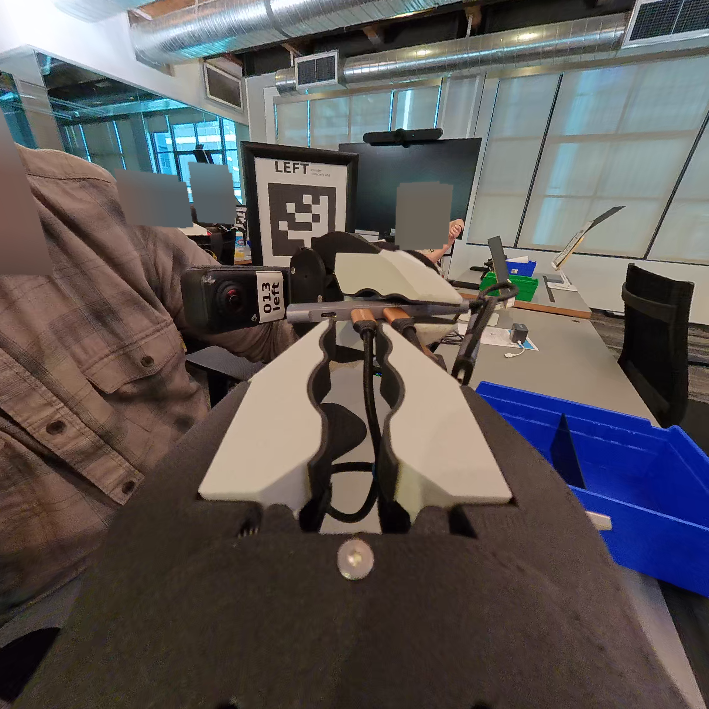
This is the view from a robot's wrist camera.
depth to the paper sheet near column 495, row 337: 120.2 cm
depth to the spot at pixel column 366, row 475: 45.9 cm
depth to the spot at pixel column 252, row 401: 8.7 cm
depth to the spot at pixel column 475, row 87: 376.9 cm
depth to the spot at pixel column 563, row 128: 378.9 cm
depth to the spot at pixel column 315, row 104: 479.4 cm
